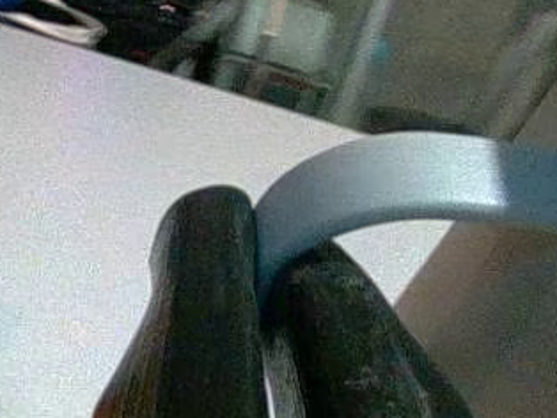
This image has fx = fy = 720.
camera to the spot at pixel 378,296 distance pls The camera is separated from the spot at pixel 378,296 by 79 millimetres.
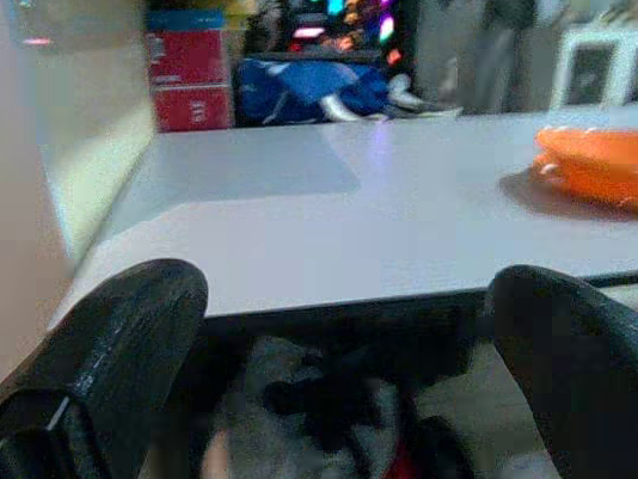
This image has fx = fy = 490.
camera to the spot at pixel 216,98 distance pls The camera is separated from the spot at pixel 216,98 by 982 millimetres.
